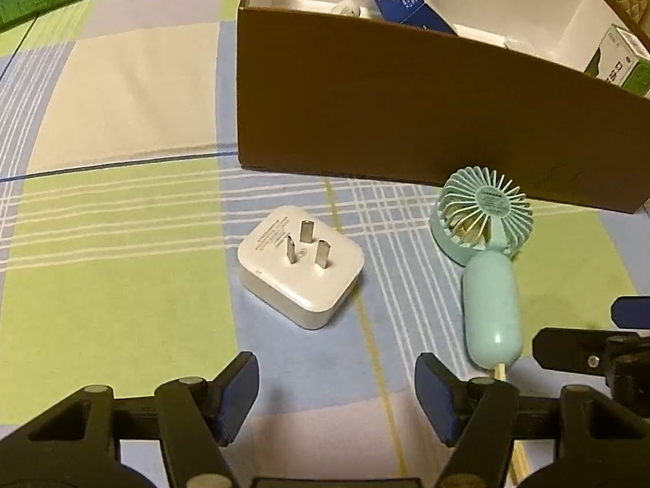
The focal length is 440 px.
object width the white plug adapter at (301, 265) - 6.1 cm
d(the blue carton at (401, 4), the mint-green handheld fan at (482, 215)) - 19.5 cm
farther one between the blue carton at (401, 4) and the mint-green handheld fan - the blue carton
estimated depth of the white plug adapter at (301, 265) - 22.1 cm
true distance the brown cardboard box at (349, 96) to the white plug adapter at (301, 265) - 9.6 cm
